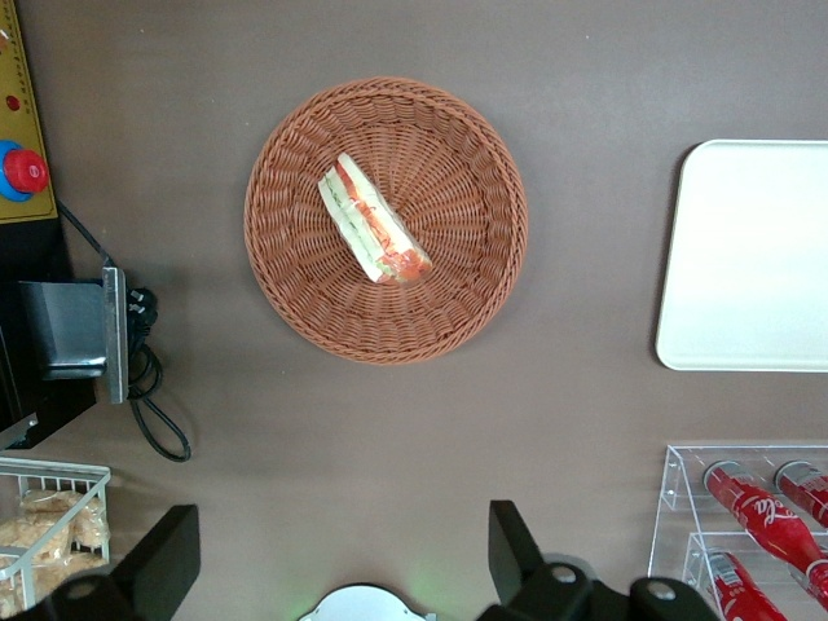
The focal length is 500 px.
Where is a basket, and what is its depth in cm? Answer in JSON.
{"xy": [459, 170], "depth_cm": 54.6}
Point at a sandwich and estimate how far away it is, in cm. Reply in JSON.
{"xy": [373, 236], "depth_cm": 46.8}
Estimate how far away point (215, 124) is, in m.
0.541
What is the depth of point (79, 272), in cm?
58.7
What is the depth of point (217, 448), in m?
0.646
